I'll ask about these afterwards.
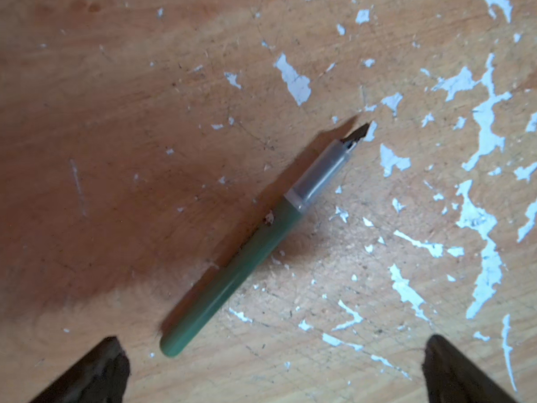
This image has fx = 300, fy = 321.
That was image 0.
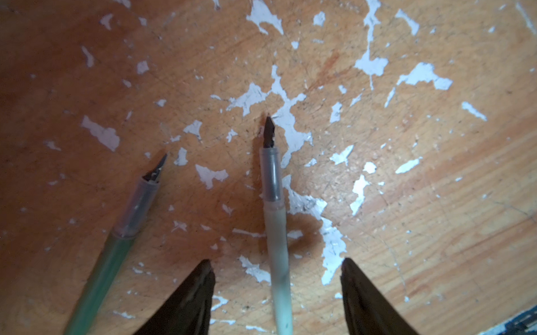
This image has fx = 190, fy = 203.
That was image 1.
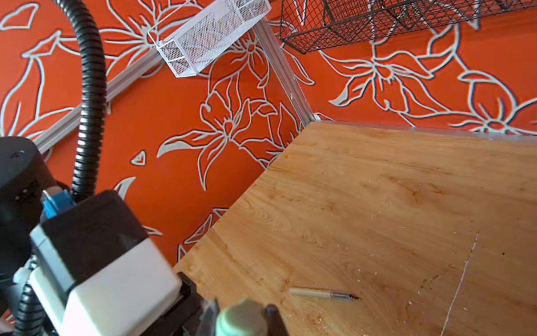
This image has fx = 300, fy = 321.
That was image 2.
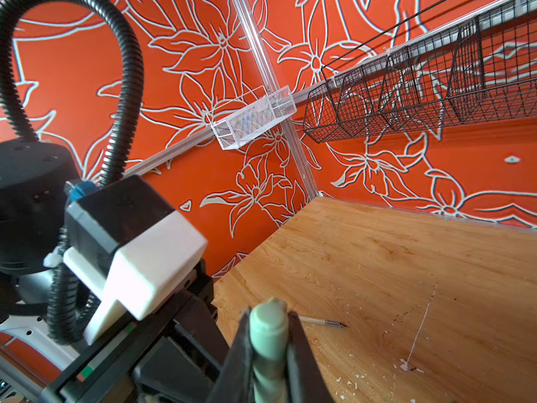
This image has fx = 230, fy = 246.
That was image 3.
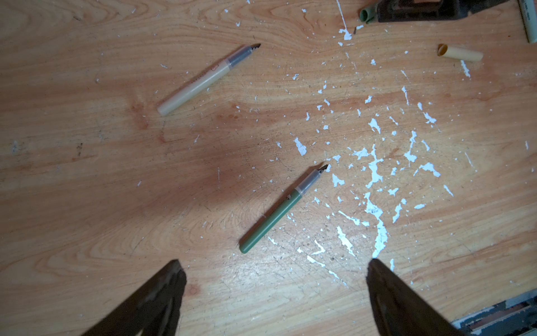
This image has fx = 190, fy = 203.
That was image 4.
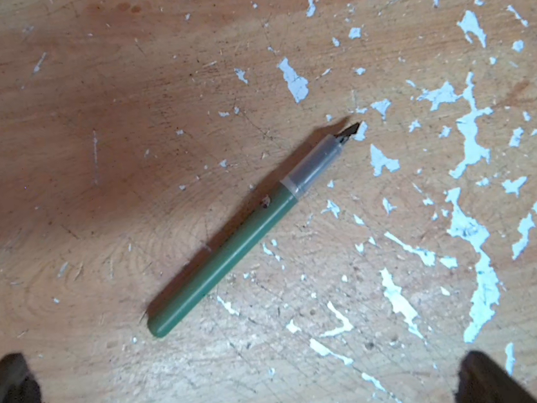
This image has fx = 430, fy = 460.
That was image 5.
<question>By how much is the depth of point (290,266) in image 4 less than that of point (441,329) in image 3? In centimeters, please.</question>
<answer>18.0 centimetres</answer>
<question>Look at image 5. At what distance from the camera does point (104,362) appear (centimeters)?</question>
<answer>19.1 centimetres</answer>
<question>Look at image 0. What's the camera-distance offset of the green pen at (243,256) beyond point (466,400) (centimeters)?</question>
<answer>4.7 centimetres</answer>
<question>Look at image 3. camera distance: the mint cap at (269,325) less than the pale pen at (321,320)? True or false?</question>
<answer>true</answer>
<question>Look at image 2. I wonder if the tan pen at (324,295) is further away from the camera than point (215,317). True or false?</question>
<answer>true</answer>
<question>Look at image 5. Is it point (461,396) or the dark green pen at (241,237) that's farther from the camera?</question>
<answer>the dark green pen at (241,237)</answer>
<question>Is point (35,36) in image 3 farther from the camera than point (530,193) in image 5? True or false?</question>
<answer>true</answer>
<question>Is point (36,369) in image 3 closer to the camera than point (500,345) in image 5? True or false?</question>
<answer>false</answer>
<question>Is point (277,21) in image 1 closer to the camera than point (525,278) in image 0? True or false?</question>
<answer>true</answer>
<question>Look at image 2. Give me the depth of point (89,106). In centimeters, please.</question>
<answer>10.9 centimetres</answer>
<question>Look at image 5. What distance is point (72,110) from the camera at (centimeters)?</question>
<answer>17.3 centimetres</answer>
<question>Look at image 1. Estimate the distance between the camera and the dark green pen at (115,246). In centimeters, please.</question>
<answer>9.8 centimetres</answer>
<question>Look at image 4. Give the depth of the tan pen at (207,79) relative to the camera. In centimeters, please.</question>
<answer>18.7 centimetres</answer>
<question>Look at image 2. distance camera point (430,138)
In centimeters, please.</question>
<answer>65.9 centimetres</answer>
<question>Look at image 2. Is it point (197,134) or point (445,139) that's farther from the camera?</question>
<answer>point (197,134)</answer>
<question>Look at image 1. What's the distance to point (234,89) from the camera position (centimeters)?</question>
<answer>9.5 centimetres</answer>
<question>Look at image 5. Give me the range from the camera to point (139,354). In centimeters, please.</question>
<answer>19.4 centimetres</answer>
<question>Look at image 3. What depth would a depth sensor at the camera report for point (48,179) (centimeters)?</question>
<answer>13.5 centimetres</answer>
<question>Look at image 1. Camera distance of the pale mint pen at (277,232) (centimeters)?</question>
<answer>10.2 centimetres</answer>
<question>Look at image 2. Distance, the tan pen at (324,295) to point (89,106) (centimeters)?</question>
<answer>48.8 centimetres</answer>
